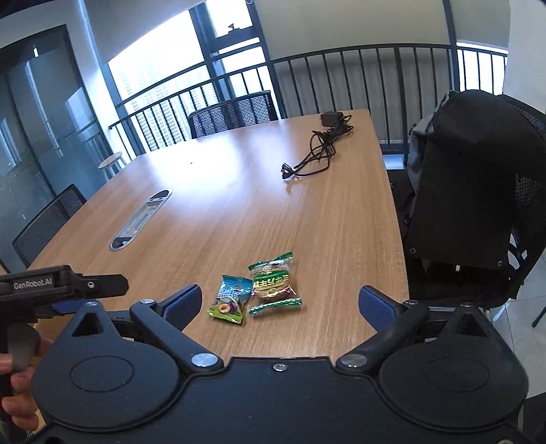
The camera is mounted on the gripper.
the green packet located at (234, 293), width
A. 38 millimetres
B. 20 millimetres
A

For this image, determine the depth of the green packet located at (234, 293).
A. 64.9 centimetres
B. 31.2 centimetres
B

